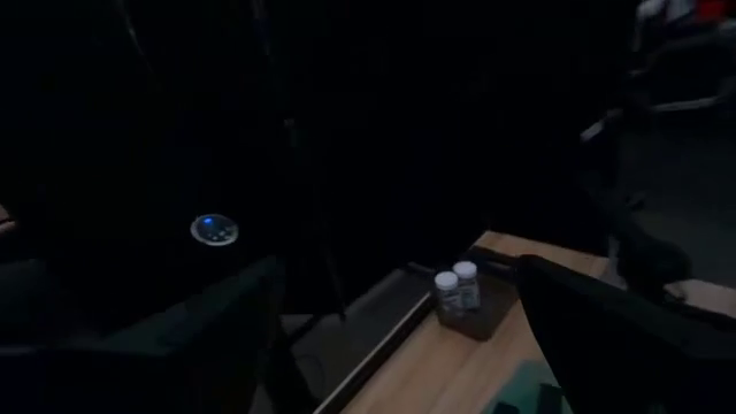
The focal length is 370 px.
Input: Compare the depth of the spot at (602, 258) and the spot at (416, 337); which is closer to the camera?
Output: spot at (416, 337)
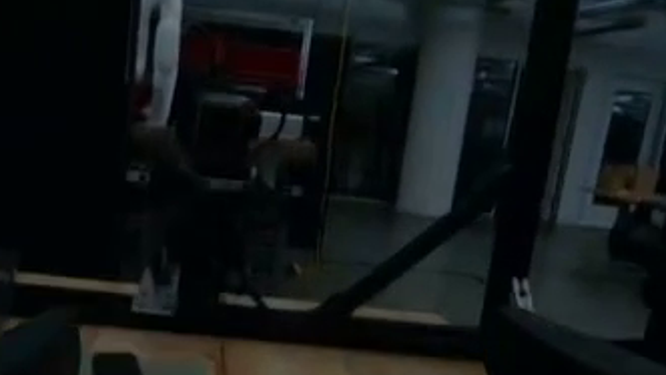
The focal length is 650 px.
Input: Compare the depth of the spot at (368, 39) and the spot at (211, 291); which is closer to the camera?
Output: spot at (211, 291)
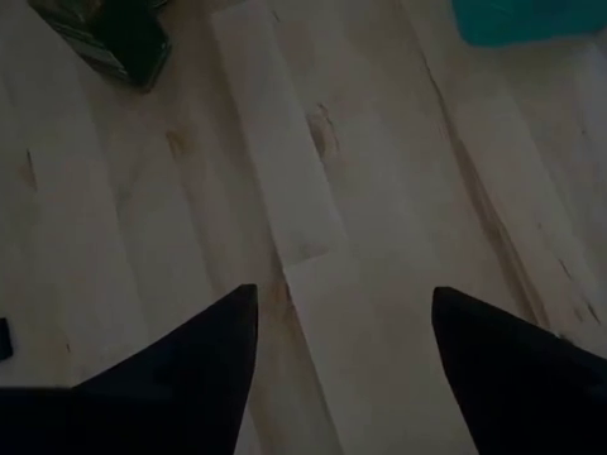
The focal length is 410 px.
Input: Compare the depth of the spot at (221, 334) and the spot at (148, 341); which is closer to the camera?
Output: spot at (221, 334)
